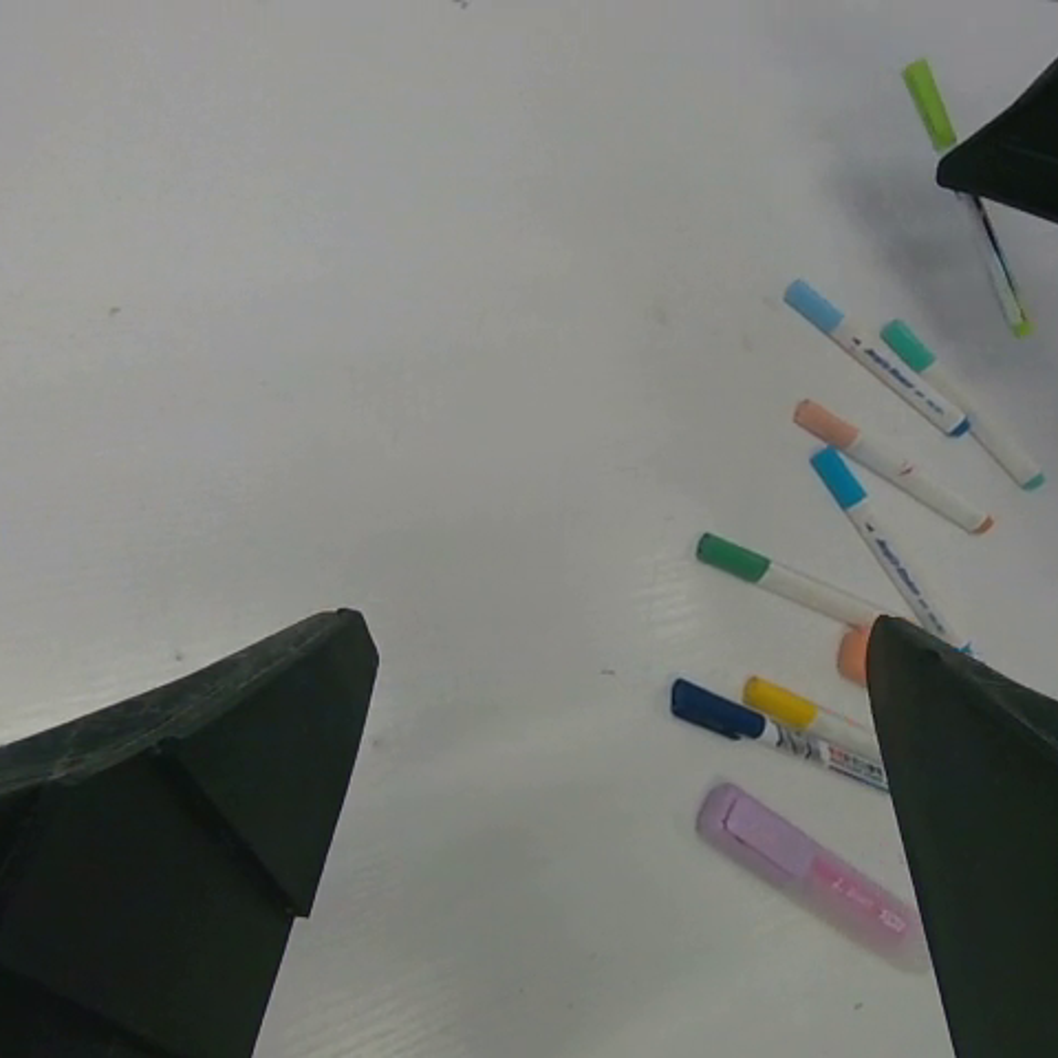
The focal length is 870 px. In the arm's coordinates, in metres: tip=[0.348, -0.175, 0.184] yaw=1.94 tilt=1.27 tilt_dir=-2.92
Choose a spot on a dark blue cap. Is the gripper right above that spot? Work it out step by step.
Dark blue cap: at (699, 706)
Spot straight below the gripper: (420, 737)
Offset right in the image: about 0.107 m
Offset up in the image: about 0.019 m
Image right, in the arm's axes = (cos(yaw), sin(yaw)) = (cos(1.94), sin(1.94)) = (-0.361, 0.933)
Image up, in the arm's axes = (-sin(yaw), cos(yaw)) = (-0.933, -0.361)
Move = offset right * image right + offset up * image up = 0.107 * (-0.361, 0.933) + 0.019 * (-0.933, -0.361) = (-0.056, 0.093) m
Goal = tip + move = (0.348, -0.175) + (-0.056, 0.093) = (0.292, -0.082) m
Length of the move = sqrt((-0.056)^2 + 0.093^2) = 0.109 m
Lined up (within 0.02 m)? 0.109 >= 0.02, so no
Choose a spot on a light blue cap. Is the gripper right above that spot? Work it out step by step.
Light blue cap: at (836, 474)
Spot straight below the gripper: (420, 737)
Offset right in the image: about 0.181 m
Offset up in the image: about 0.133 m
Image right, in the arm's axes = (cos(yaw), sin(yaw)) = (cos(1.94), sin(1.94)) = (-0.361, 0.933)
Image up, in the arm's axes = (-sin(yaw), cos(yaw)) = (-0.933, -0.361)
Move = offset right * image right + offset up * image up = 0.181 * (-0.361, 0.933) + 0.133 * (-0.933, -0.361) = (-0.189, 0.121) m
Goal = tip + move = (0.348, -0.175) + (-0.189, 0.121) = (0.159, -0.054) m
Length of the move = sqrt((-0.189)^2 + 0.121^2) = 0.224 m
Lined up (within 0.02 m)? 0.224 >= 0.02, so no
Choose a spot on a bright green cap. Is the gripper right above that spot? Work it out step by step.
Bright green cap: at (920, 78)
Spot straight below the gripper: (420, 737)
Offset right in the image: about 0.181 m
Offset up in the image: about 0.300 m
Image right, in the arm's axes = (cos(yaw), sin(yaw)) = (cos(1.94), sin(1.94)) = (-0.361, 0.933)
Image up, in the arm's axes = (-sin(yaw), cos(yaw)) = (-0.933, -0.361)
Move = offset right * image right + offset up * image up = 0.181 * (-0.361, 0.933) + 0.300 * (-0.933, -0.361) = (-0.345, 0.061) m
Goal = tip + move = (0.348, -0.175) + (-0.345, 0.061) = (0.003, -0.114) m
Length of the move = sqrt((-0.345)^2 + 0.061^2) = 0.350 m
Lined up (within 0.02 m)? 0.350 >= 0.02, so no
